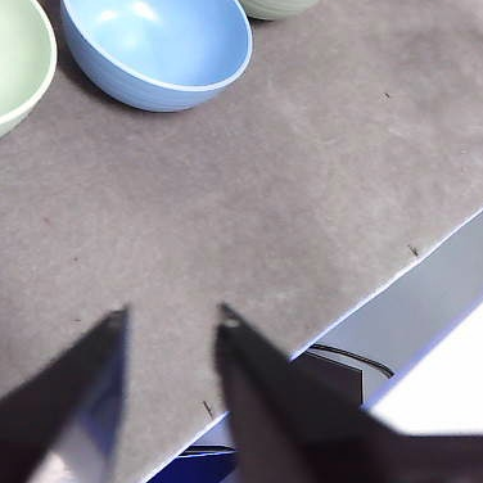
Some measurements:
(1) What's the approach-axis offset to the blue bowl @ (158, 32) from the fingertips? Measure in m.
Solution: Roughly 0.350 m
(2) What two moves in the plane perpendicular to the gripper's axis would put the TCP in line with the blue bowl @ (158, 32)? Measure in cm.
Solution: 1.1 cm left; 4.0 cm up
